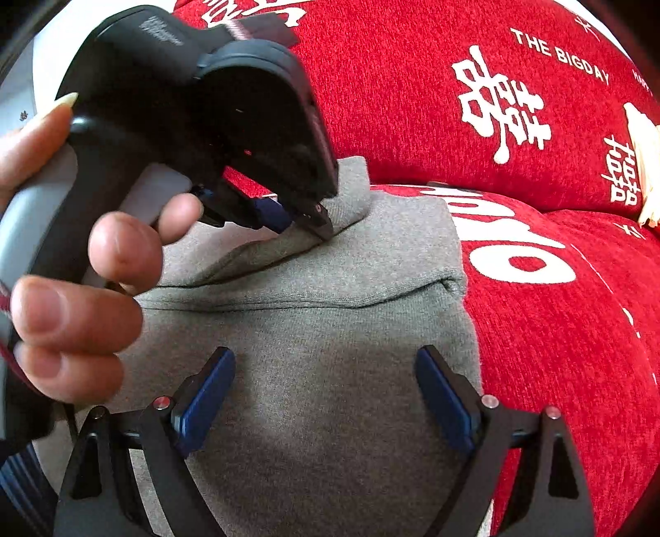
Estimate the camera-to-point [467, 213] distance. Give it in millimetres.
~253 mm

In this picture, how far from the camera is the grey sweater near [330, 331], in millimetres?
~134 mm

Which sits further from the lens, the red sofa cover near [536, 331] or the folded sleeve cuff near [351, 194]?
The folded sleeve cuff

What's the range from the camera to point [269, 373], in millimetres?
~119 mm

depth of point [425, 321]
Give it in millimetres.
~126 mm

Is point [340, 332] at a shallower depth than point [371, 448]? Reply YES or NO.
NO

